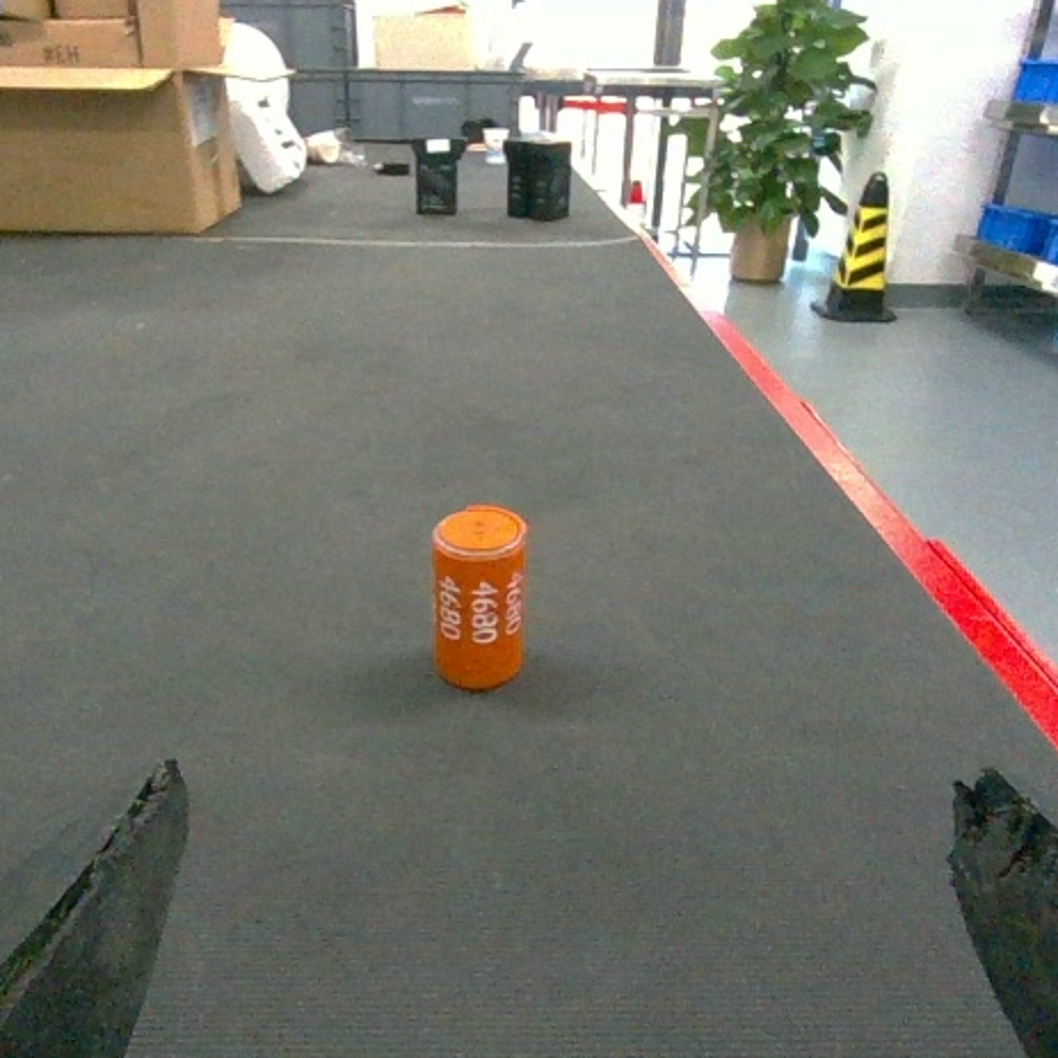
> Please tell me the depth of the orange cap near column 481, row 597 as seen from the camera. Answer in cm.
43.0 centimeters
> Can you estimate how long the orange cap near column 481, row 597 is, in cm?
9.2 centimeters
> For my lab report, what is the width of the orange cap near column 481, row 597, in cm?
4.3 centimeters
